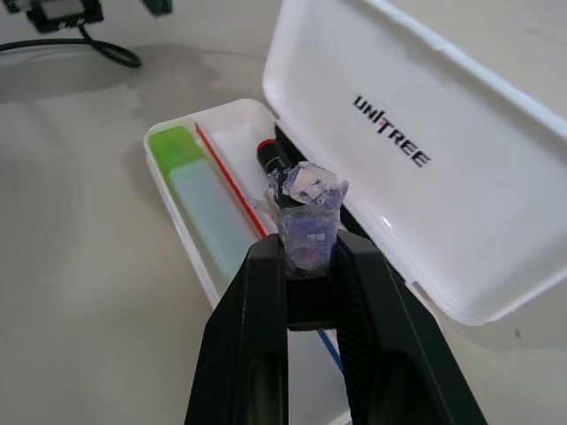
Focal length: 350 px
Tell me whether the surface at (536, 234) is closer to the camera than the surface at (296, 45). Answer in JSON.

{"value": true}

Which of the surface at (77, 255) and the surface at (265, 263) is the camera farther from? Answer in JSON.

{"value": "surface at (77, 255)"}

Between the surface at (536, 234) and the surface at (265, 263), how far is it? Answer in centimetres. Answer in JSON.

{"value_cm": 10.3}

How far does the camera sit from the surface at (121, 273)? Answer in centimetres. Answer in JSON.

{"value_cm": 18.1}

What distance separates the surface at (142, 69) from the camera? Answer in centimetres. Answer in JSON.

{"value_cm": 28.6}

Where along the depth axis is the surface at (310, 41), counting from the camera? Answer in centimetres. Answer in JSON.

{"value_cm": 19.4}

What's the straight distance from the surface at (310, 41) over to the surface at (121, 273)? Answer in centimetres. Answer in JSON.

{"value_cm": 16.2}

